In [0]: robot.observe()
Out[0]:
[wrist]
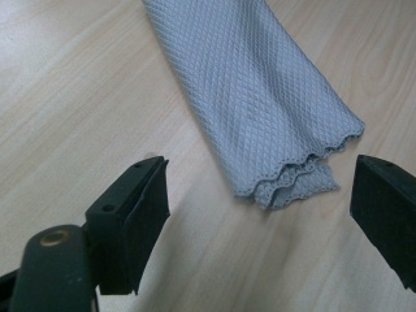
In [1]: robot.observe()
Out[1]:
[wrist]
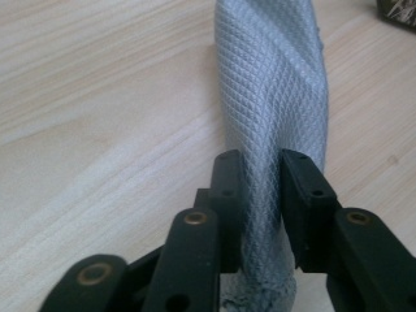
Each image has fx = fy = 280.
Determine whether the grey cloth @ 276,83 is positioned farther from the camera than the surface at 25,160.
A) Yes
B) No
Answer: B
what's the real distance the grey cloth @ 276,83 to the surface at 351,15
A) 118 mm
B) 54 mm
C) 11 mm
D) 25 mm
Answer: A
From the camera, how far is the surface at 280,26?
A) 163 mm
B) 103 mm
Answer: B
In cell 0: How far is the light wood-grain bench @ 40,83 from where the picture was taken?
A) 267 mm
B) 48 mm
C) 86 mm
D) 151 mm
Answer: D
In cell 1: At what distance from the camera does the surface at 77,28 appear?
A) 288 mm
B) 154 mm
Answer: B
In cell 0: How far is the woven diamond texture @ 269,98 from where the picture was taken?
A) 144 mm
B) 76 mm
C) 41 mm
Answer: A
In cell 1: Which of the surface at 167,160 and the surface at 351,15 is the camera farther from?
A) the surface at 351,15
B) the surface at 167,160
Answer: A
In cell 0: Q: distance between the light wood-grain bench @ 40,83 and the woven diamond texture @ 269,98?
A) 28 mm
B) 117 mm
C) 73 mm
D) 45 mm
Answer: B
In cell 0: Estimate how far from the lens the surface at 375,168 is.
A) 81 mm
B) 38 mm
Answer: A
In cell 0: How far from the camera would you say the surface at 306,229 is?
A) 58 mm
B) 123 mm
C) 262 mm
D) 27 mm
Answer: B
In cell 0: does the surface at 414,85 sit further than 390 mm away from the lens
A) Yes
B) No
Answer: B
